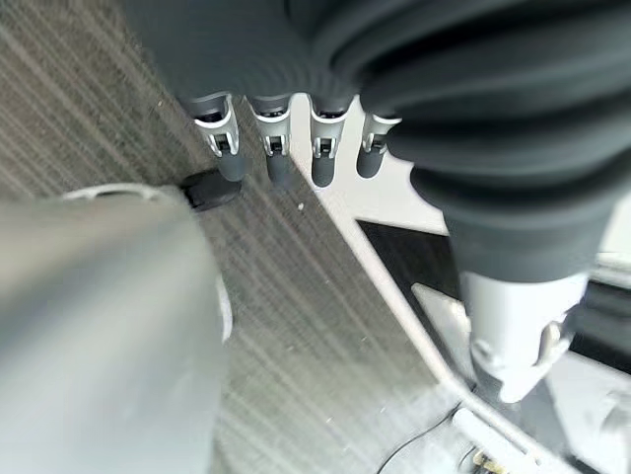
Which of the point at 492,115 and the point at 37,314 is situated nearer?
the point at 492,115

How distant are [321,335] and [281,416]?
237 millimetres

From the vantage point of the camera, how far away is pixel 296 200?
679 mm

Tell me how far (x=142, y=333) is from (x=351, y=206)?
17.74 inches

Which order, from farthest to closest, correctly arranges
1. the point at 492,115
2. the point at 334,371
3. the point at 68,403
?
the point at 334,371
the point at 68,403
the point at 492,115

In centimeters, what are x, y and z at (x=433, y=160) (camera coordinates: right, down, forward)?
(2.3, -1.9, 6.3)

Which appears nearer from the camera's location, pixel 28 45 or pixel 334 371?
pixel 28 45

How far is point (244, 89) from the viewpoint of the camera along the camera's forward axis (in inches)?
3.31

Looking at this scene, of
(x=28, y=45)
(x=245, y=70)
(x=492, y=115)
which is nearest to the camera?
(x=492, y=115)

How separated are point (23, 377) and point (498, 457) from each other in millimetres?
1126

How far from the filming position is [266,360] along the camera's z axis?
74.4 cm

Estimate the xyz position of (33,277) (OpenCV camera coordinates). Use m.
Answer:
(-0.139, 0.012, 0.146)

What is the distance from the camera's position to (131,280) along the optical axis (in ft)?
0.64

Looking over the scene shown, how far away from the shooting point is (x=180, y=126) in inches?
22.17

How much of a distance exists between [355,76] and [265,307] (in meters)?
0.68

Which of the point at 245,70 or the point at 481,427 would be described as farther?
the point at 481,427

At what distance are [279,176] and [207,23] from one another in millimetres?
107

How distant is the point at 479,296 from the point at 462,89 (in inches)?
2.24

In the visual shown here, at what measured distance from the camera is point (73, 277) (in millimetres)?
163

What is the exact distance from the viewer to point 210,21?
62 mm

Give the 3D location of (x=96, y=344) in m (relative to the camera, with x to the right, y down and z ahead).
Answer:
(-0.115, 0.046, 0.155)

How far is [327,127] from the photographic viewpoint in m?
0.13

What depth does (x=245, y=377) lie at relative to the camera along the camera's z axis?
0.73 meters
